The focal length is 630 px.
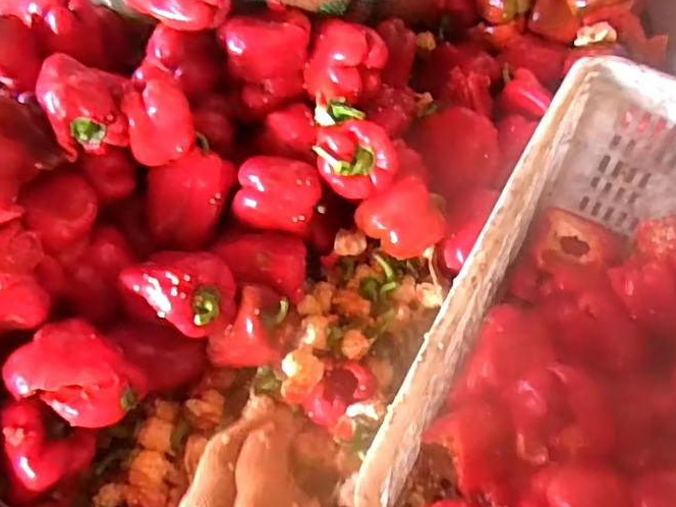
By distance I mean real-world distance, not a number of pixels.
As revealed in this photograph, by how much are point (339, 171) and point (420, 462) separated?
337 mm

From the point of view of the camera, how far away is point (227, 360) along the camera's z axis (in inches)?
28.78

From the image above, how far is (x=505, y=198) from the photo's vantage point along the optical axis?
0.534 meters

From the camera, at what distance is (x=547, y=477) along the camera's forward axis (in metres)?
0.583

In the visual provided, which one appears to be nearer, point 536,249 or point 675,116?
point 675,116

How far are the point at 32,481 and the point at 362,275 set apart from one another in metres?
0.410

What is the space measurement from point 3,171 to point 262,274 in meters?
0.260

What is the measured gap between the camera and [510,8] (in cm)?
94.9

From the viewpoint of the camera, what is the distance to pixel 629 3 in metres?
0.927

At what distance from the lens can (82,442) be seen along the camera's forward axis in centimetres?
64.2

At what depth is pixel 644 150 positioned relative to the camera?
0.678 m

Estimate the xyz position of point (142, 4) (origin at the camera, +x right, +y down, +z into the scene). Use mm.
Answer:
(-212, -273, 729)

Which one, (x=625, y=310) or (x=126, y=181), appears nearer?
(x=625, y=310)

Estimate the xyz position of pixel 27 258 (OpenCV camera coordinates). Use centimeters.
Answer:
(-28.7, 0.5, 62.5)

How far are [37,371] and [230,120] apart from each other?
378mm

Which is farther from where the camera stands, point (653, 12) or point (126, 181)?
point (653, 12)

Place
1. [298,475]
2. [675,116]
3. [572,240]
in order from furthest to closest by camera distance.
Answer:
[572,240] > [298,475] > [675,116]

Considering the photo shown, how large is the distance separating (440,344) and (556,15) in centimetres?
72.6

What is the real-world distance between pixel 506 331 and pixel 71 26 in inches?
24.46

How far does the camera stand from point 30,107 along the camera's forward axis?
680 millimetres

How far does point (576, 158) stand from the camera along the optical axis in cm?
74.4

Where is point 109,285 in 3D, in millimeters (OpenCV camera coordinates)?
(-248, 36, 725)

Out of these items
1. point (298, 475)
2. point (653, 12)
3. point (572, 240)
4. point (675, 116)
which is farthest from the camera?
point (653, 12)
